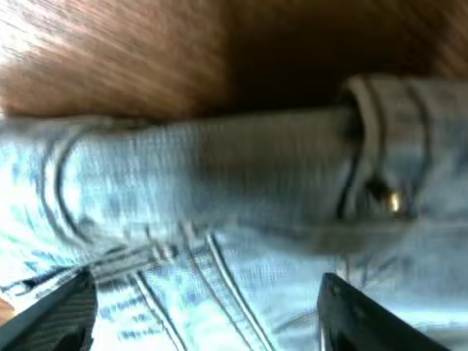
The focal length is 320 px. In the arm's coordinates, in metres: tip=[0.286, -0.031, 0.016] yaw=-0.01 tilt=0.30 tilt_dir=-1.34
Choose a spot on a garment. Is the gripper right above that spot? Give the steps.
Garment: pixel (208, 211)
Where the gripper would land: (205, 252)
Gap right in the image ≈ 0.001 m
Gap up in the image ≈ 0.021 m
Image right, in the arm's axes = (cos(yaw), sin(yaw)) = (cos(-0.01), sin(-0.01)) = (1.000, -0.010)
Image up, in the arm's axes = (-sin(yaw), cos(yaw)) = (0.010, 1.000)
Move = gap right * image right + gap up * image up = 0.001 * (1.000, -0.010) + 0.021 * (0.010, 1.000) = (0.001, 0.021) m
Goal = tip + move = (0.286, -0.031) + (0.001, 0.021) = (0.287, -0.010) m
Length of the move = sqrt(0.001^2 + 0.021^2) = 0.021 m
Lined up (within 0.02 m)? 0.021 >= 0.02, so no
